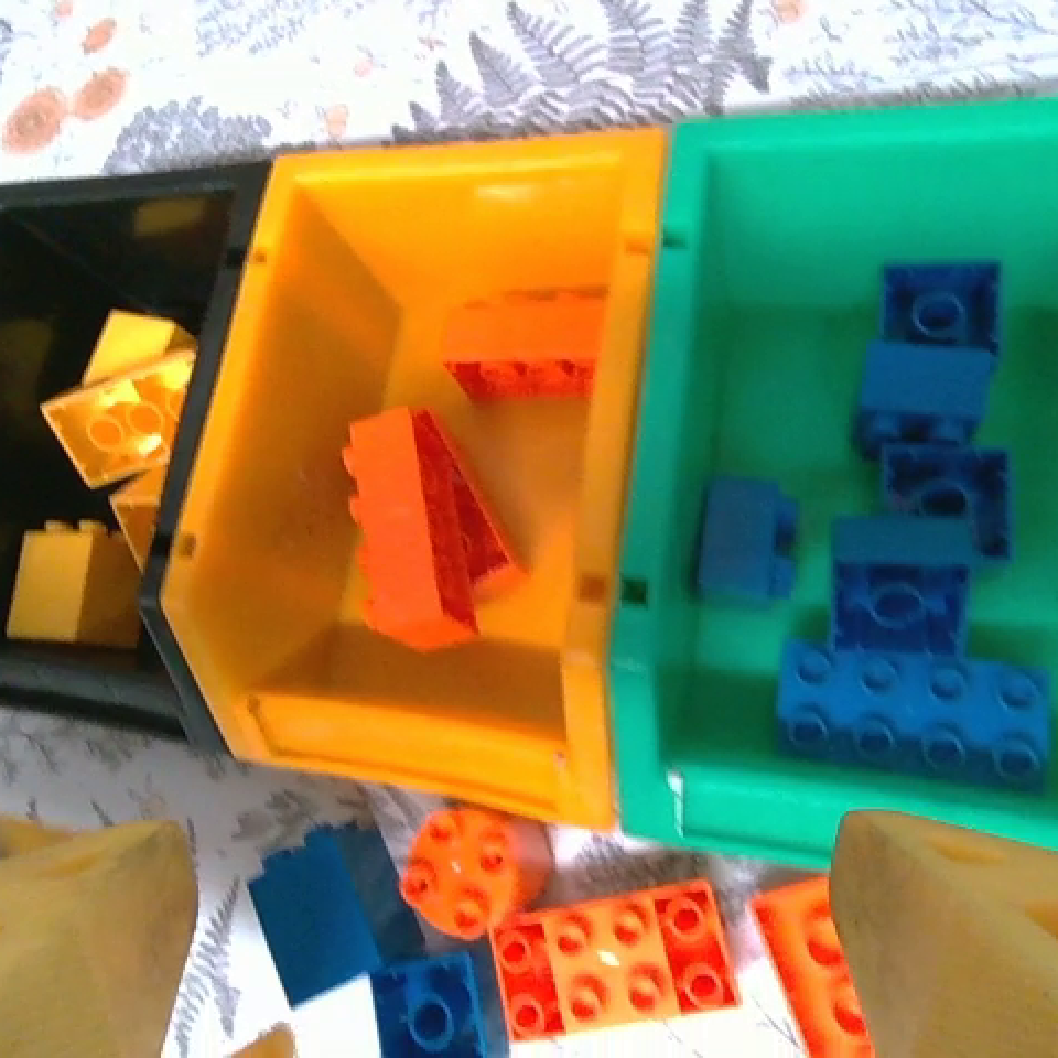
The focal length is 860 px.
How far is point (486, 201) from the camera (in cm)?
24.7
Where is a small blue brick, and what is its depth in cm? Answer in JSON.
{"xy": [944, 717], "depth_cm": 21.6}
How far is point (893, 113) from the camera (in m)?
0.20
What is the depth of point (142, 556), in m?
0.29
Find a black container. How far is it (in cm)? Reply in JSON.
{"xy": [67, 252], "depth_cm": 31.9}
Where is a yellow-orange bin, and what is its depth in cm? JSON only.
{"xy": [375, 241], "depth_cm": 27.6}
